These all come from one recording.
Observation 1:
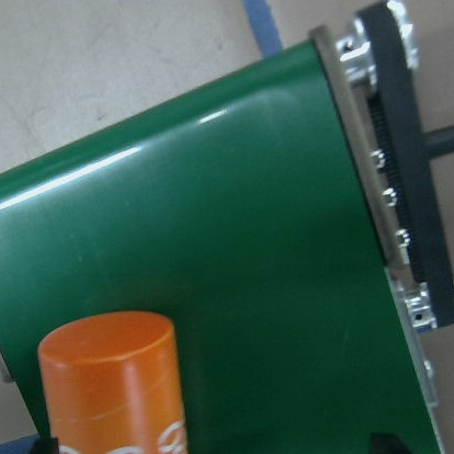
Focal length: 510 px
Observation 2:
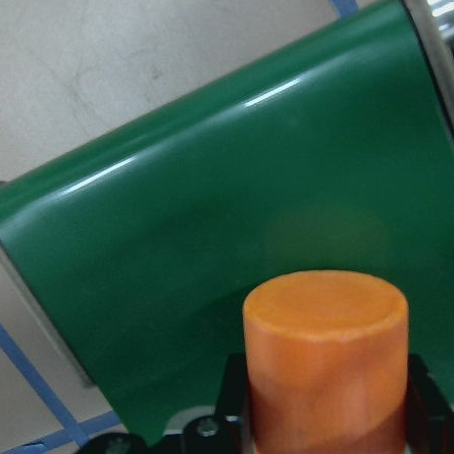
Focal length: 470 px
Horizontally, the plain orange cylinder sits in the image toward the right.
